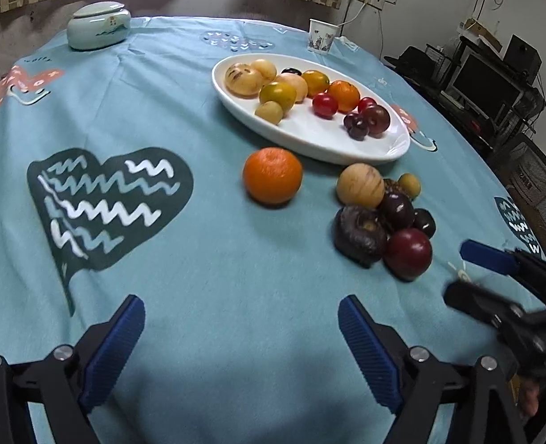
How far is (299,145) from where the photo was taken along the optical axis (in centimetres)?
23.2

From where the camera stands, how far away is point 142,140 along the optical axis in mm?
224

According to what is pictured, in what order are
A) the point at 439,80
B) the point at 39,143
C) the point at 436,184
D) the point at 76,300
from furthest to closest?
1. the point at 439,80
2. the point at 436,184
3. the point at 39,143
4. the point at 76,300

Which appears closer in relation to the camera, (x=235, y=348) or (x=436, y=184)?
(x=235, y=348)

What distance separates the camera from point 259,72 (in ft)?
0.988

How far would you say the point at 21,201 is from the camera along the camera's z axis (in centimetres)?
14.2

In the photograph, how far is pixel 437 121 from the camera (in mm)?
457

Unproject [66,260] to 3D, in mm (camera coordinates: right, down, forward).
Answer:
(-119, 23, 125)

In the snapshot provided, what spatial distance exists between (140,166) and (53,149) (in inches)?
3.81

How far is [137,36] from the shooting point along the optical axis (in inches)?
16.77

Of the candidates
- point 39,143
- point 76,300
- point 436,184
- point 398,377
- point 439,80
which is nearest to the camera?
point 398,377

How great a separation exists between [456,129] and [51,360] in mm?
1362

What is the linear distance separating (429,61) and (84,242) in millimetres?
1566

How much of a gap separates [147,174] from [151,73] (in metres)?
0.219

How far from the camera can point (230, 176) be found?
8.72 inches

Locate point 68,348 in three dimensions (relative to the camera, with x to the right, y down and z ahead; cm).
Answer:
(-6.2, 4.0, 6.1)

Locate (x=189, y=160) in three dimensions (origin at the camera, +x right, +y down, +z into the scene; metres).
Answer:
(-0.071, -0.053, 0.222)

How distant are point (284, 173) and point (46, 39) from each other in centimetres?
134.6

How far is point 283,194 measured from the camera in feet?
0.652

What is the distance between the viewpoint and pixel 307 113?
31.9cm

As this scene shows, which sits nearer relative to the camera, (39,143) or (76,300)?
(76,300)

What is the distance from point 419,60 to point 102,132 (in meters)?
1.476

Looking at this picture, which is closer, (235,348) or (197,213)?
(235,348)
